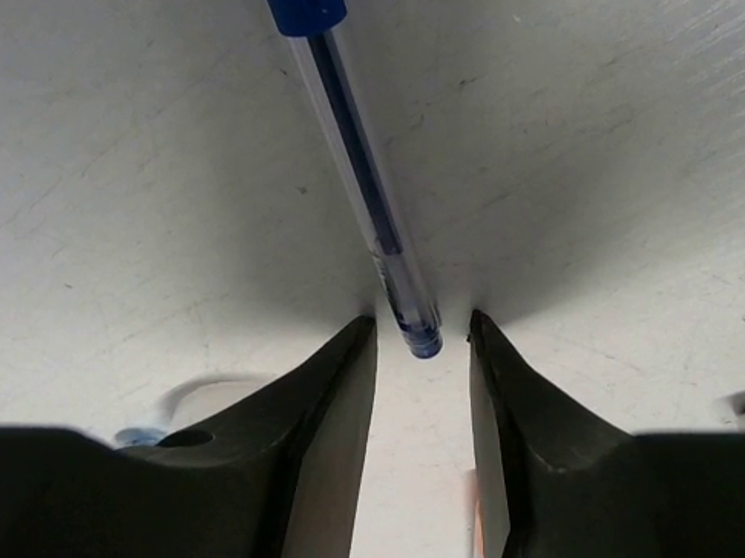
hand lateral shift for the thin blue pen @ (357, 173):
1.0 cm left
